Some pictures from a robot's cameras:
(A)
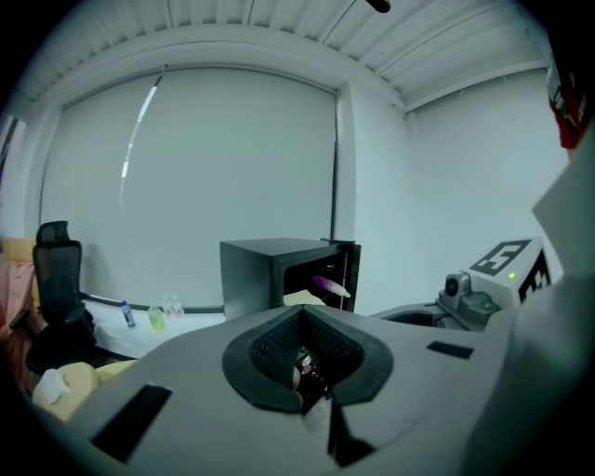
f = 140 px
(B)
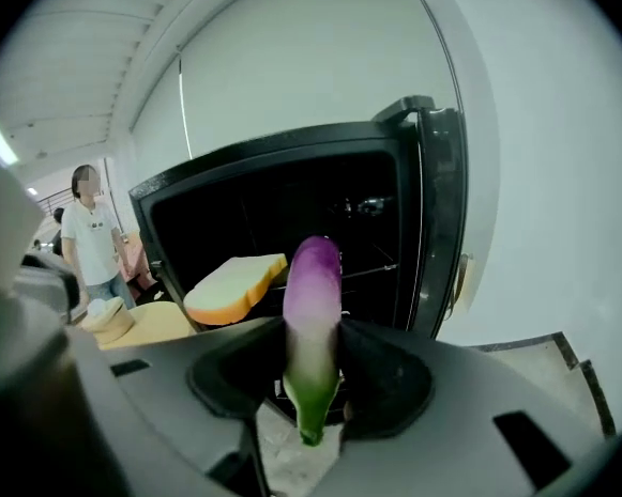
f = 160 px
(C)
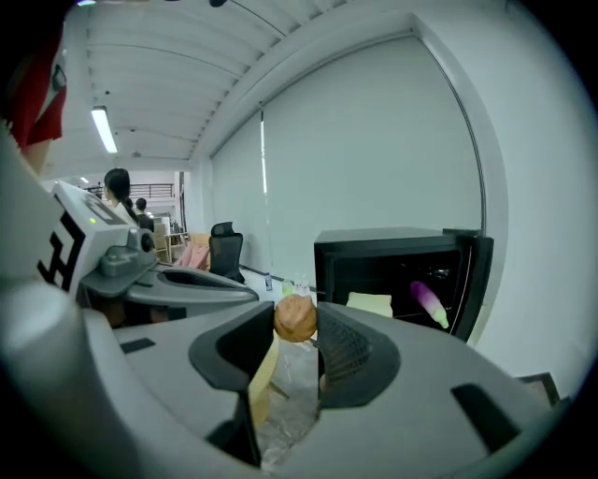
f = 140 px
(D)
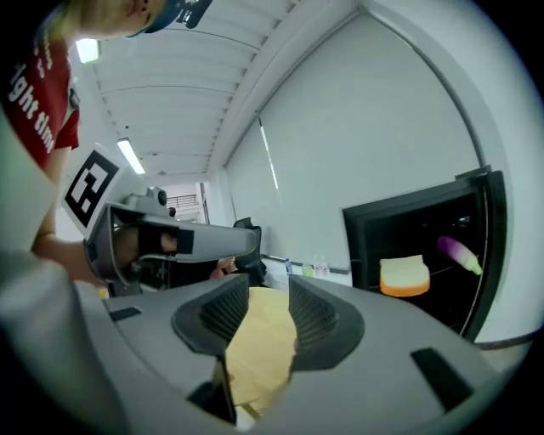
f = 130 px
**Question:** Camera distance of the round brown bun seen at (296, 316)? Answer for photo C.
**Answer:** The depth is 3.8 inches.

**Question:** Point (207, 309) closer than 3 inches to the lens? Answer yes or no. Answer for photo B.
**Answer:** no

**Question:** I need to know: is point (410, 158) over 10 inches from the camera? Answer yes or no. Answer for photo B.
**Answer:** no

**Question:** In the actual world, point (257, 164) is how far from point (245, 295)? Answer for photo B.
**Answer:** I get 5.4 inches.

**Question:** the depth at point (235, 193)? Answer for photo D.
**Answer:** Approximately 102.6 inches.

